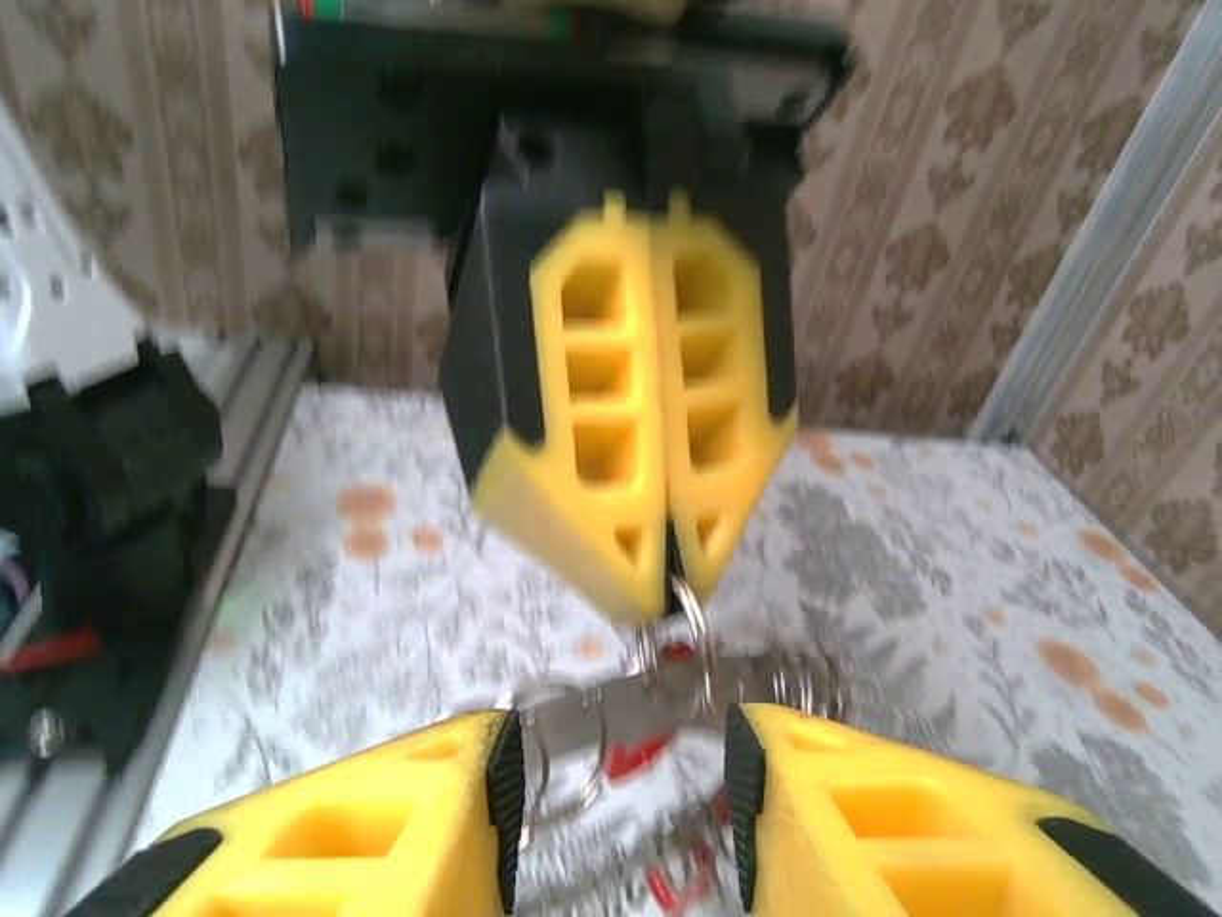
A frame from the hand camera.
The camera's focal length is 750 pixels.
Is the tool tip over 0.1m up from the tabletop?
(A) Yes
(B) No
A

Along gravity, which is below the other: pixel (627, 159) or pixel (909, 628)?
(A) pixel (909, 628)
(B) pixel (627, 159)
A

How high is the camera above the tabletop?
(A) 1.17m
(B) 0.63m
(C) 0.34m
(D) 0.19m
C

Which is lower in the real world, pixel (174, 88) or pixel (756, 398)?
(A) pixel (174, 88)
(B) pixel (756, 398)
A

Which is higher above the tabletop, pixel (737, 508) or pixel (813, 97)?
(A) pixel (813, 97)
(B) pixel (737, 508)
A

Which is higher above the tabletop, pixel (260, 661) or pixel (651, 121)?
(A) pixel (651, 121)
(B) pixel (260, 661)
A

